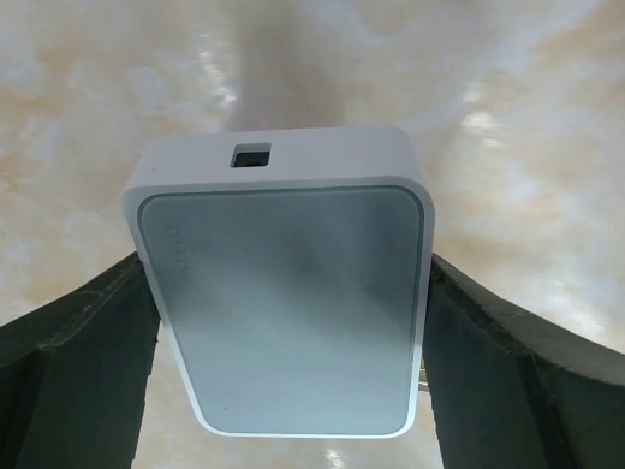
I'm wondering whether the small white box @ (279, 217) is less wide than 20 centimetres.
Yes
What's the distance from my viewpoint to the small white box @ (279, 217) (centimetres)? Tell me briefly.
The distance from the camera to the small white box @ (279, 217) is 10.9 centimetres.
